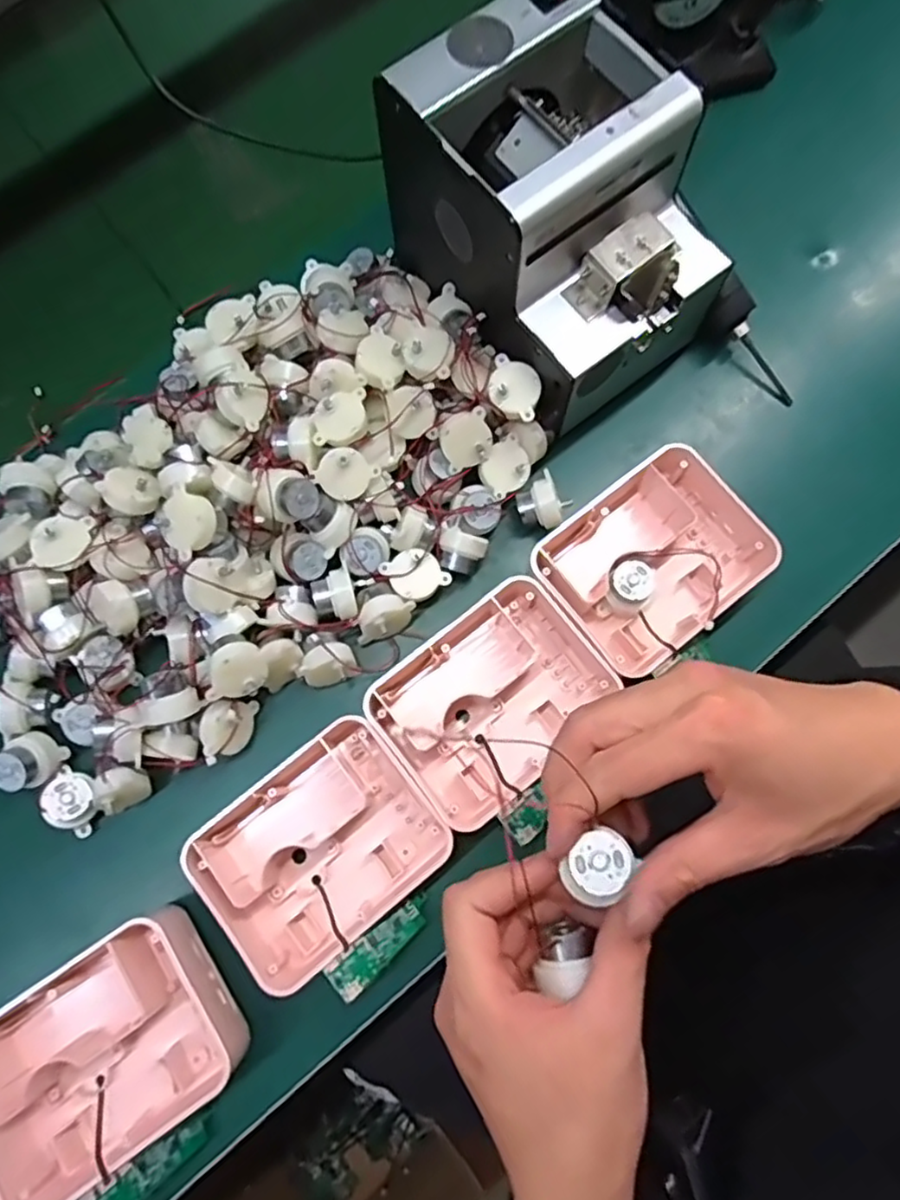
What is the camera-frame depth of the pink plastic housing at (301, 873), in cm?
38.2
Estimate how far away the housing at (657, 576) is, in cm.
41.4
